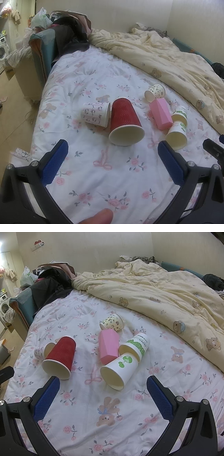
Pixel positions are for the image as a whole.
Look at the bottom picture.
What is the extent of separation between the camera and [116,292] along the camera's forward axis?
0.510 metres

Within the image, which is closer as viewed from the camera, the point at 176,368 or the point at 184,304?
the point at 176,368

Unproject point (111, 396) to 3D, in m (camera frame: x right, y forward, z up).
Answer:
(0.001, 0.237, -0.128)

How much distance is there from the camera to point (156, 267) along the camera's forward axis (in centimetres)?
87.0

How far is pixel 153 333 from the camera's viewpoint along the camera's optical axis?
1.182 feet

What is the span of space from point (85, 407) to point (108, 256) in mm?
1714

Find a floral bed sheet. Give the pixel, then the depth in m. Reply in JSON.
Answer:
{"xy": [76, 397], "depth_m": 0.241}

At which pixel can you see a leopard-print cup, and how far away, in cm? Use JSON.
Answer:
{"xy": [113, 322], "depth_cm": 36.9}

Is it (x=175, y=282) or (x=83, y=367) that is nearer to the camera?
(x=83, y=367)

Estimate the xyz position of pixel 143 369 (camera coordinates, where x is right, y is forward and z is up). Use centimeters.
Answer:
(8.8, 28.4, -7.1)

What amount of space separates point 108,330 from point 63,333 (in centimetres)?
21.7

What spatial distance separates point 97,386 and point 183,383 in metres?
0.238

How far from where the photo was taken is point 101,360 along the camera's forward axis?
0.938ft

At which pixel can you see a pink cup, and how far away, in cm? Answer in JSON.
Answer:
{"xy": [108, 345], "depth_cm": 29.1}

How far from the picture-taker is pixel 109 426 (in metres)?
0.180

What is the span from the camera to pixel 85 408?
0.217 metres

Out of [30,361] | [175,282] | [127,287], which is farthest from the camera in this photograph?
[175,282]

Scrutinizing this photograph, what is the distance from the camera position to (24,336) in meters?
0.772

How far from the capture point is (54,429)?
6.63 inches

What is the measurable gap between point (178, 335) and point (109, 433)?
0.378 metres
